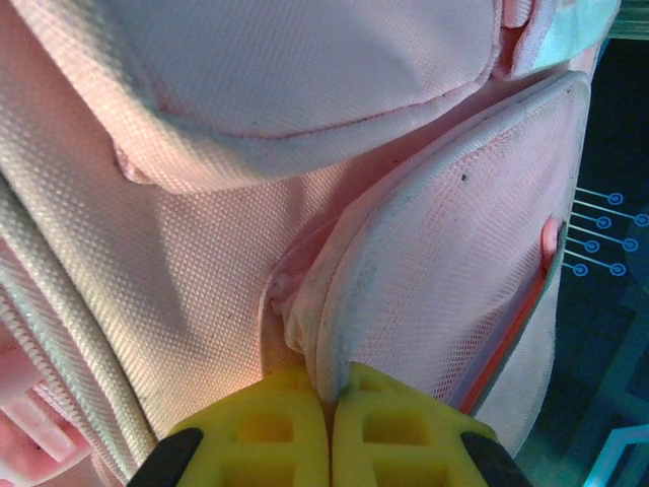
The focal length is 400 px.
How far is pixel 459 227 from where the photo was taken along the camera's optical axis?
4.60 inches

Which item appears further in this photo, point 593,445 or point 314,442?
point 593,445

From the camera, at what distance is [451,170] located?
10.6 centimetres

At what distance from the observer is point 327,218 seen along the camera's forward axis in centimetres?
10.0

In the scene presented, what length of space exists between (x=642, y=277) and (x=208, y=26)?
0.65 m

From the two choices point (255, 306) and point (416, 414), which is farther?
point (255, 306)

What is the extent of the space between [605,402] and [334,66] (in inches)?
24.63

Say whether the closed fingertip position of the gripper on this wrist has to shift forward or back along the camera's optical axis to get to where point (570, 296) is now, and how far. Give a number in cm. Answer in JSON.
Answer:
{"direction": "forward", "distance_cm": 47.0}

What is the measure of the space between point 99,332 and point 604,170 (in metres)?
0.69

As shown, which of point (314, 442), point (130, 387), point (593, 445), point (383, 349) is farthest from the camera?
point (593, 445)

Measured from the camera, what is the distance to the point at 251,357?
9.5cm

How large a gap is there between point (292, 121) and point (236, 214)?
0.02m

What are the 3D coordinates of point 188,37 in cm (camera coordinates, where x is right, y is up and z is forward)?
(-2.2, 3.3, 6.4)

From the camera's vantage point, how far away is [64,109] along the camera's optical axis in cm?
6.1

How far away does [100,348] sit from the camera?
7.6 centimetres

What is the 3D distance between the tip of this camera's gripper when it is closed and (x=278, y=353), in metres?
0.01

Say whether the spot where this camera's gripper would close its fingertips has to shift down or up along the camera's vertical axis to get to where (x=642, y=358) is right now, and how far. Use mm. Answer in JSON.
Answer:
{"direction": "down", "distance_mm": 116}

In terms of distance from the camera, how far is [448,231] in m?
0.11

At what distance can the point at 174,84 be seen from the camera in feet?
0.21

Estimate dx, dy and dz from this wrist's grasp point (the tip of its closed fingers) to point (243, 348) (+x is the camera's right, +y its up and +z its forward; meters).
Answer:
(-0.020, 0.009, 0.000)

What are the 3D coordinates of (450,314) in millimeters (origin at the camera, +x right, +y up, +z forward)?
(41, -23, 128)

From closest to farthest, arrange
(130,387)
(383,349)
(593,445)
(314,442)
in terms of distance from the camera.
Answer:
1. (314,442)
2. (130,387)
3. (383,349)
4. (593,445)

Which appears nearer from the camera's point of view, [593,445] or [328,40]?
[328,40]

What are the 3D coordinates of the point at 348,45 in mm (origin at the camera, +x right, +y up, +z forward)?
(5, 42, 82)

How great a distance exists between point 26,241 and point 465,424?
0.256ft

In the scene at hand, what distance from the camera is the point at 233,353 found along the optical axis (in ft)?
0.30

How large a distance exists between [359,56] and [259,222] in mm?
42
